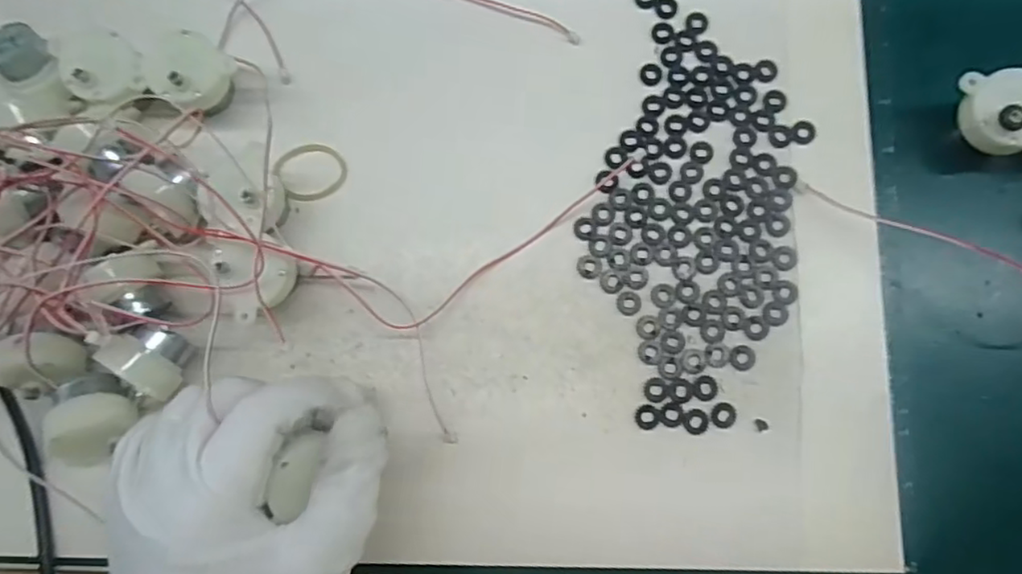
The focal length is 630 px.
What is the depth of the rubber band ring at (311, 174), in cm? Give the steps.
Endpoints: (274, 172), (349, 172)
Real span ~ 3.4 cm
Apparent span = 349 - 274 = 75 px
Depth = focal length * real span / apparent span = 630 * 3.4 / 75 = 28.6 cm
